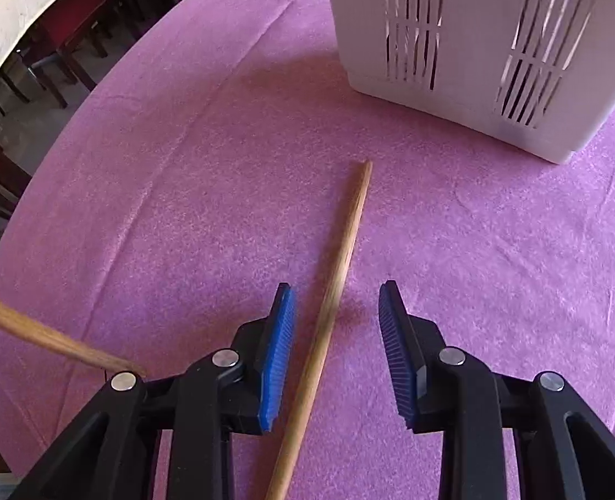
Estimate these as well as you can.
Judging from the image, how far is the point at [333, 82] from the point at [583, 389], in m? Roughly 0.208 m in a straight line.
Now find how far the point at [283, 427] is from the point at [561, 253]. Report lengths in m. ~0.144 m
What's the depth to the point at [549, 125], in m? Looks like 0.116 m.
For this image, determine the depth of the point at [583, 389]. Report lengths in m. Estimated at 0.102 m.
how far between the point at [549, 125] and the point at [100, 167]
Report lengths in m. ~0.264 m
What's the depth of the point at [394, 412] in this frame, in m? It's roughly 0.120 m from the lens.
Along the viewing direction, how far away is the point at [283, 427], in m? Maybe 0.126 m.
